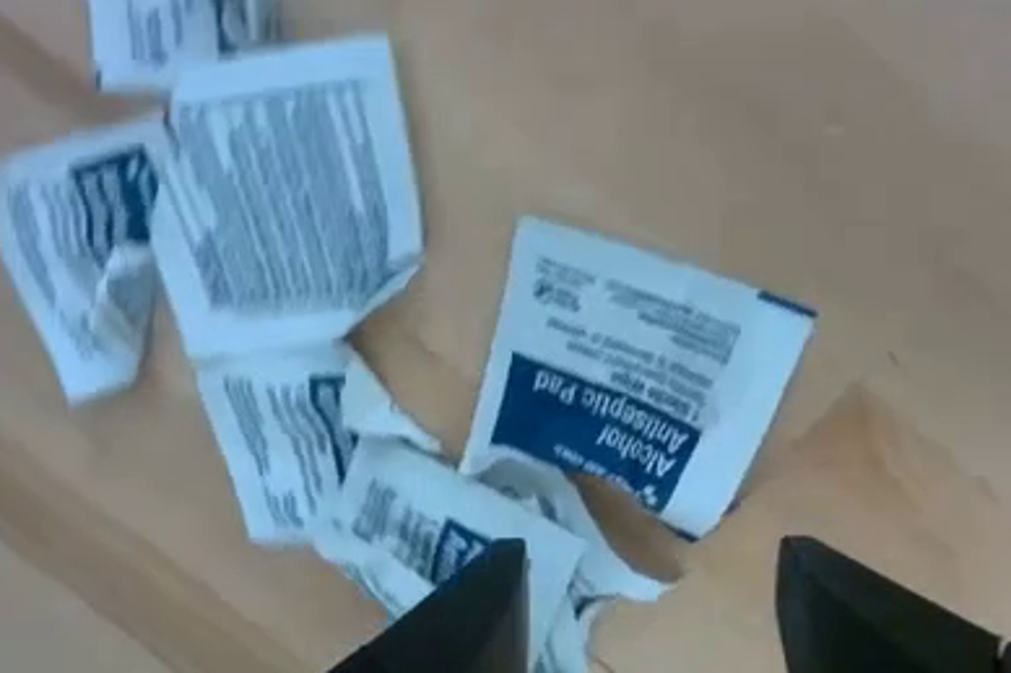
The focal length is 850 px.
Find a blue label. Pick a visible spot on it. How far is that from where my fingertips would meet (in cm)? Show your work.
Where the fingertips would meet: at (671, 585), depth ≈ 10.9 cm
Blue label: at (635, 406), depth ≈ 14.4 cm
Ahead = object depth - fingertip depth = 14.4 - 10.9 = 3.5 cm
Right of the fingertips ≈ -0.3 cm
Down from the fingertips ≈ -2.4 cm
Distance = √(ahead² + right² + down²) = √(3.5² + (-0.3)² + (-2.4)²) = 4.3 cm
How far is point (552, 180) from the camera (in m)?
0.134
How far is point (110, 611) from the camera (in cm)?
21.2
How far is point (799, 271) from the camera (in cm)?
12.9
